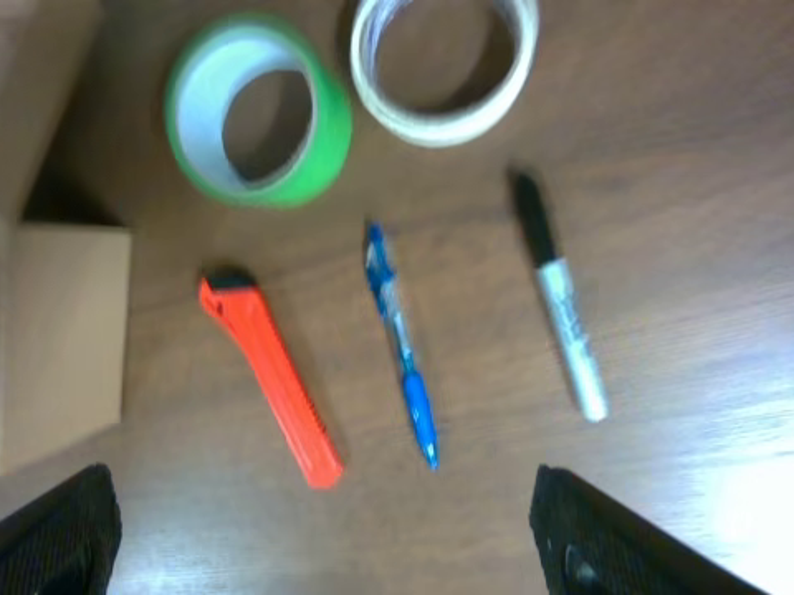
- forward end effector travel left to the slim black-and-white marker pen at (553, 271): 0.185 meters
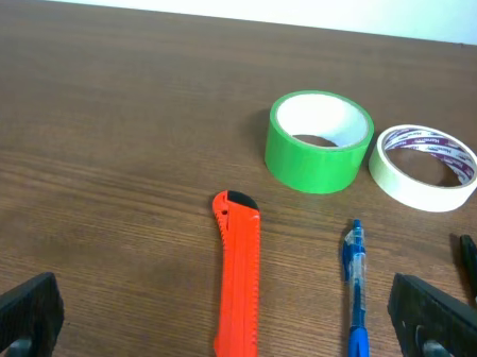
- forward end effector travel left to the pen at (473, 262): 0.127 meters
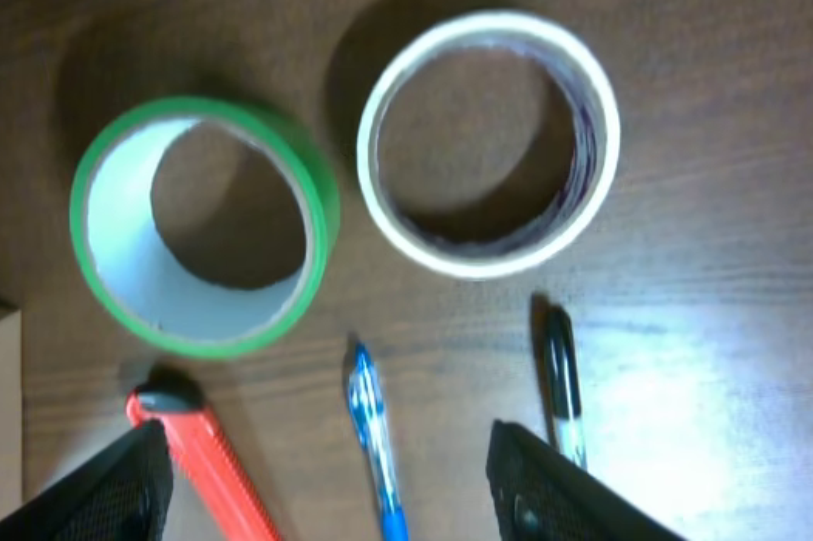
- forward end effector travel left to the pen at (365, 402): 0.110 meters
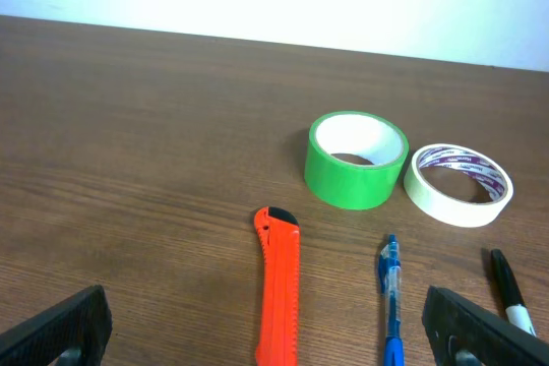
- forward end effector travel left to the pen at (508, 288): 0.117 meters
